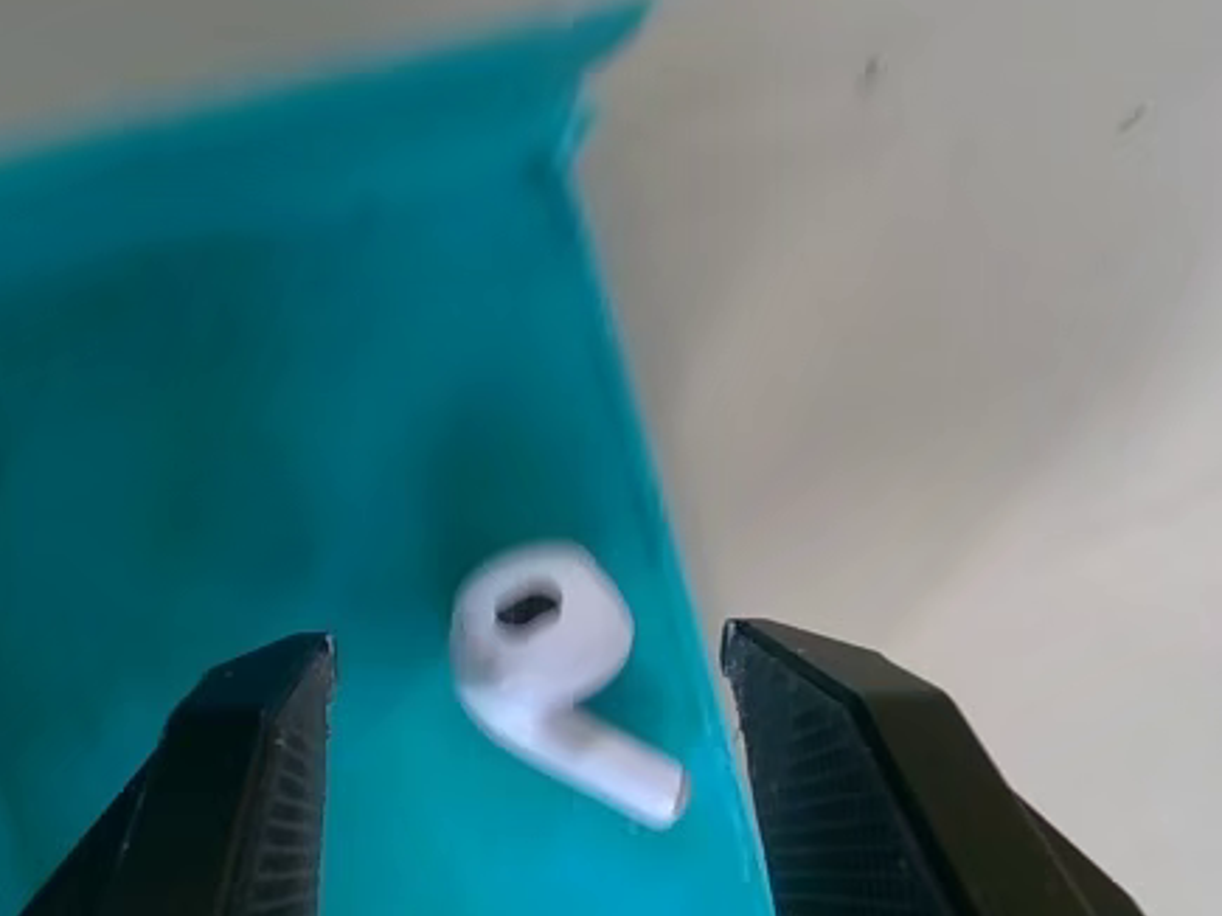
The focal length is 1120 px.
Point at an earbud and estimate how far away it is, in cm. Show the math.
Location: (543, 625)
Opposite edges: (511, 555), (593, 797)
Span in pixels = √((593 - 511)² + (797 - 555)²) = 256 px
Real span ≈ 2.6 cm
Distance = focal length · real span / span in pixels = 1120 · 2.6 / 256 = 11.4 cm
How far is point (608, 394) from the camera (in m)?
0.12
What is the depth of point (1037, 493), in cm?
13.5
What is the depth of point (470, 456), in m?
0.12
